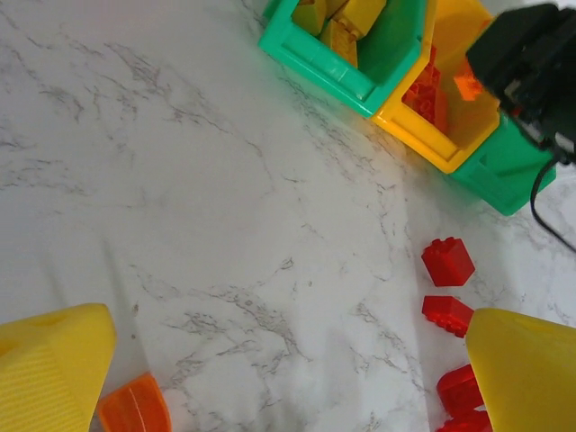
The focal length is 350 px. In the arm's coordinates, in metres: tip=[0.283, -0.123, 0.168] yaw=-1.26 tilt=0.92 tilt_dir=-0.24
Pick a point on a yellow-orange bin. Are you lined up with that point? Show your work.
Yellow-orange bin: pixel (454, 24)
Spot straight below the gripper: (152, 306)
Error right in the image ≈ 0.289 m
Error up in the image ≈ 0.310 m
Image right, in the arm's axes = (cos(yaw), sin(yaw)) = (cos(-1.26), sin(-1.26)) = (0.306, -0.952)
Image up, in the arm's axes = (-sin(yaw), cos(yaw)) = (0.952, 0.306)
Move = error right · image right + error up · image up = 0.289 · (0.306, -0.952) + 0.310 · (0.952, 0.306) = (0.384, -0.180) m
New position = tip + move = (0.283, -0.123) + (0.384, -0.180) = (0.667, -0.303) m
Distance to move = √(0.384² + (-0.180)²) = 0.424 m
Lined up (within 0.02 m)? 0.424 ≥ 0.02, so no
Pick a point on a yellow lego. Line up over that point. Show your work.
Yellow lego: pixel (335, 36)
Spot straight below the gripper: (152, 306)
Error right in the image ≈ 0.132 m
Error up in the image ≈ 0.241 m
Image right, in the arm's axes = (cos(yaw), sin(yaw)) = (cos(-1.26), sin(-1.26)) = (0.306, -0.952)
Image up, in the arm's axes = (-sin(yaw), cos(yaw)) = (0.952, 0.306)
Move = error right · image right + error up · image up = 0.132 · (0.306, -0.952) + 0.241 · (0.952, 0.306) = (0.270, -0.052) m
New position = tip + move = (0.283, -0.123) + (0.270, -0.052) = (0.553, -0.175) m
Distance to move = √(0.270² + (-0.052)²) = 0.275 m
Lined up before moving (within 0.02 m)? 0.275 ≥ 0.02, so no
